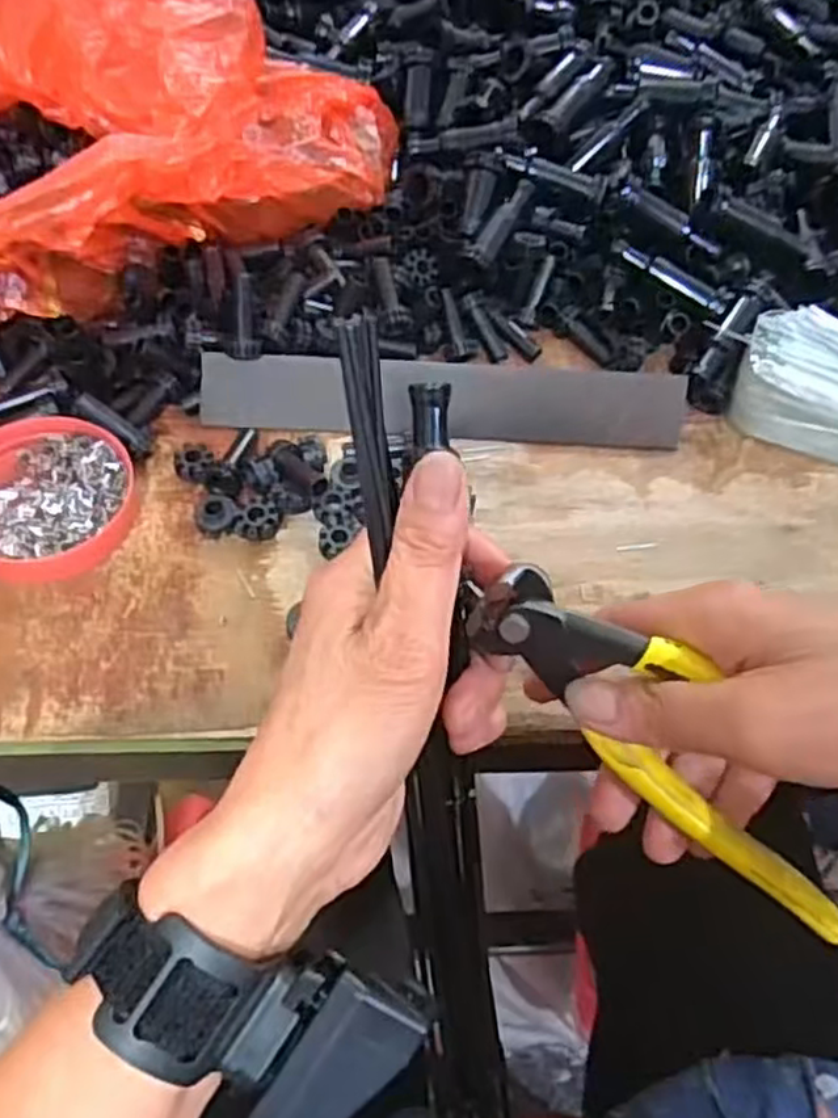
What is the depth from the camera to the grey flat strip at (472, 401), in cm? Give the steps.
Opposite edges: (199, 388), (683, 413)
Real span across the line of sight: about 24.2 cm
Span in the image = sqrt((683 - 199)^2 + (413 - 388)^2) = 485 px
Focal length: about 880 px
Depth = focal length * real span / span in the image = 880 * 24.2 / 485 = 43.9 cm
